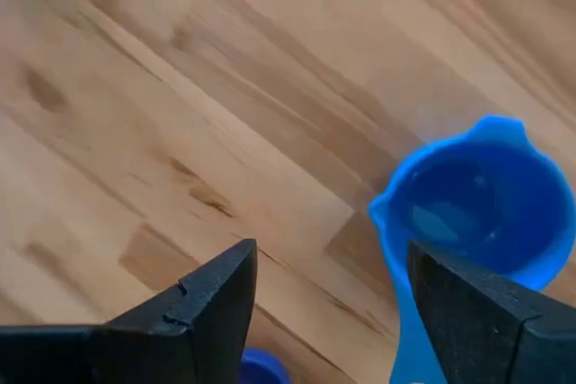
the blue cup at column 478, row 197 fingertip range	11.1 centimeters.
